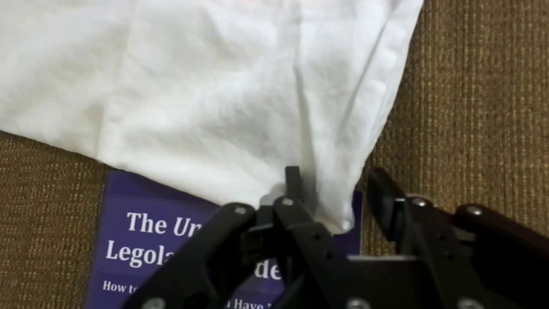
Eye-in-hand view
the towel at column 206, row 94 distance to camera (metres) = 0.182
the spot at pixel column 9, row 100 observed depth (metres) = 0.224
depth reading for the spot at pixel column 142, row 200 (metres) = 0.189
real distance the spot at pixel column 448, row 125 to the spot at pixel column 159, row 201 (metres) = 0.171
